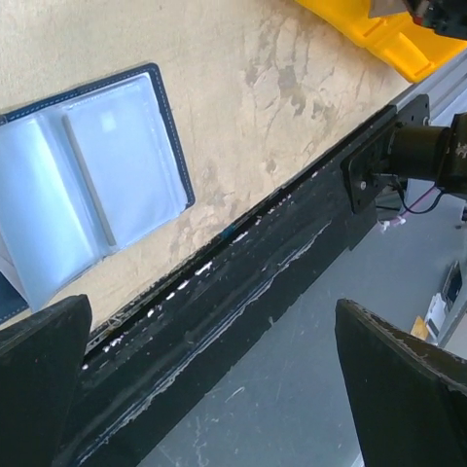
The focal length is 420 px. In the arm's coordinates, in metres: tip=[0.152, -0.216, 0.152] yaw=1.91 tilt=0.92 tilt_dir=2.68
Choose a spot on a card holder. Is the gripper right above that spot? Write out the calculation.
Card holder: pixel (79, 167)
Where the gripper would land: (60, 236)
Offset right in the picture ≈ 0.016 m
Offset up in the picture ≈ 0.038 m
Picture right, in the arm's axes = (cos(yaw), sin(yaw)) = (cos(1.91), sin(1.91)) = (-0.333, 0.943)
Picture up, in the arm's axes = (-sin(yaw), cos(yaw)) = (-0.943, -0.333)
Move = offset right · picture right + offset up · picture up = 0.016 · (-0.333, 0.943) + 0.038 · (-0.943, -0.333) = (-0.041, 0.002) m
Target = tip + move = (0.152, -0.216) + (-0.041, 0.002) = (0.111, -0.214) m
Length of the move = √((-0.041)² + 0.002²) = 0.041 m
Lined up (within 0.02 m)? 0.041 ≥ 0.02, so no
